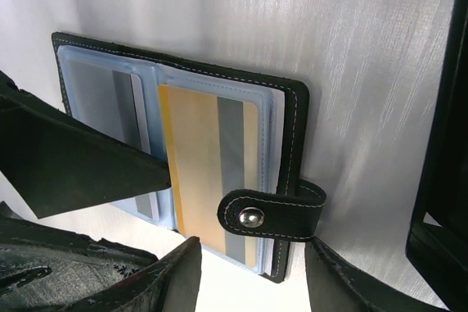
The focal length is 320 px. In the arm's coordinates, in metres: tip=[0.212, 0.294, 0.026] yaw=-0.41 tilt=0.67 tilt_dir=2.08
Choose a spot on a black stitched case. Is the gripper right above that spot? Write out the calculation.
Black stitched case: at (291, 209)
Spot straight below the gripper: (258, 238)
Offset right in the image ≈ 0.022 m
Offset up in the image ≈ 0.027 m
Image right, in the arm's axes = (cos(yaw), sin(yaw)) = (cos(-0.41), sin(-0.41)) = (0.917, -0.399)
Image up, in the arm's axes = (-sin(yaw), cos(yaw)) = (0.399, 0.917)
Move = offset right · image right + offset up · image up = 0.022 · (0.917, -0.399) + 0.027 · (0.399, 0.917) = (0.031, 0.016) m
Target = tip + move = (0.212, 0.294) + (0.031, 0.016) = (0.243, 0.310) m
Length of the move = √(0.031² + 0.016²) = 0.035 m
Lined up (within 0.02 m)? 0.035 ≥ 0.02, so no
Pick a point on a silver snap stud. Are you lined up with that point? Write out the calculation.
Silver snap stud: at (251, 216)
Spot straight below the gripper: (258, 238)
Offset right in the image ≈ 0.009 m (measured parallel to the ground, though from here the point appears left of the landing spot)
Offset up in the image ≈ 0.025 m
Image right, in the arm's axes = (cos(yaw), sin(yaw)) = (cos(-0.41), sin(-0.41)) = (0.917, -0.399)
Image up, in the arm's axes = (-sin(yaw), cos(yaw)) = (0.399, 0.917)
Move = offset right · image right + offset up · image up = 0.009 · (0.917, -0.399) + 0.025 · (0.399, 0.917) = (0.018, 0.019) m
Target = tip + move = (0.212, 0.294) + (0.018, 0.019) = (0.230, 0.313) m
Length of the move = √(0.018² + 0.019²) = 0.026 m
Lined up (within 0.02 m)? 0.026 ≥ 0.02, so no
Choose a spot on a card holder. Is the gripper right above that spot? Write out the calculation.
Card holder: at (231, 124)
Spot straight below the gripper: (258, 238)
Offset right in the image ≈ -0.011 m
Offset up in the image ≈ 0.053 m
Image right, in the arm's axes = (cos(yaw), sin(yaw)) = (cos(-0.41), sin(-0.41)) = (0.917, -0.399)
Image up, in the arm's axes = (-sin(yaw), cos(yaw)) = (0.399, 0.917)
Move = offset right · image right + offset up · image up = -0.011 · (0.917, -0.399) + 0.053 · (0.399, 0.917) = (0.011, 0.053) m
Target = tip + move = (0.212, 0.294) + (0.011, 0.053) = (0.223, 0.347) m
Length of the move = √(0.011² + 0.053²) = 0.054 m
Lined up (within 0.02 m)? 0.054 ≥ 0.02, so no
